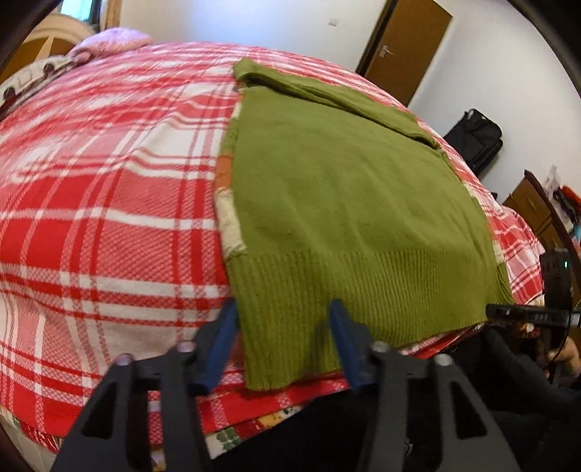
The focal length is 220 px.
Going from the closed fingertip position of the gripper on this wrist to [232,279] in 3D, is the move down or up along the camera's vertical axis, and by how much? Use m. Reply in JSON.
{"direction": "up", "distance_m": 0.019}

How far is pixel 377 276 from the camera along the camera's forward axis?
5.55 inches

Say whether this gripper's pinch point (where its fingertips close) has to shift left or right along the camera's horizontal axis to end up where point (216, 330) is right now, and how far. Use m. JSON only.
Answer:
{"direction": "left", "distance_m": 0.028}

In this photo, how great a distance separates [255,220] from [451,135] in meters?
2.389

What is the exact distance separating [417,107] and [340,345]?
3.150 m

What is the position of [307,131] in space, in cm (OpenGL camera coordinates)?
(2.3, 11.6, -20.1)

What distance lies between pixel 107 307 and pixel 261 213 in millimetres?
101

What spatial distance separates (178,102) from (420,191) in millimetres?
297

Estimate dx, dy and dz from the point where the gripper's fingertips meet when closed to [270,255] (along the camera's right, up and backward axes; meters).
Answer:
(-0.007, 0.031, 0.011)

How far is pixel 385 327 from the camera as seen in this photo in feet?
0.427

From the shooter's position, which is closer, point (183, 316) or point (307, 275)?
point (183, 316)

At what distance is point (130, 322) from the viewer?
3.28 inches

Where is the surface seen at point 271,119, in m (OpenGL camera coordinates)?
(-0.013, 0.127, -0.195)

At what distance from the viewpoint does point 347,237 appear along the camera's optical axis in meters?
0.144

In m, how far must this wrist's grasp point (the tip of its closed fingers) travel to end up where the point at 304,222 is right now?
0.053

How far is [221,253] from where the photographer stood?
11.3 centimetres

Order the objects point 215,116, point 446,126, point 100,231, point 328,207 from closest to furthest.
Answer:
point 100,231, point 328,207, point 215,116, point 446,126

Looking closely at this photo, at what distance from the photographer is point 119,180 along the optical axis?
10.9 centimetres

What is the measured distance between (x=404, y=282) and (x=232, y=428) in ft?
0.488

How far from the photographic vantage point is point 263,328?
10.5 centimetres

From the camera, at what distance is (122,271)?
88 mm

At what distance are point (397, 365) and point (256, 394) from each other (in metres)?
0.076

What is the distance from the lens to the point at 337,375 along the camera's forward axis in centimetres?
11.8

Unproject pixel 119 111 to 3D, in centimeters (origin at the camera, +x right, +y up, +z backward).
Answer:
(-19.0, 15.7, -16.6)

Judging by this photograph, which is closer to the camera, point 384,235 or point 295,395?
point 295,395

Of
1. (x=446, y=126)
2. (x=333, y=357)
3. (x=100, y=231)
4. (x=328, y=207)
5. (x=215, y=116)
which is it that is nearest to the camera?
(x=100, y=231)
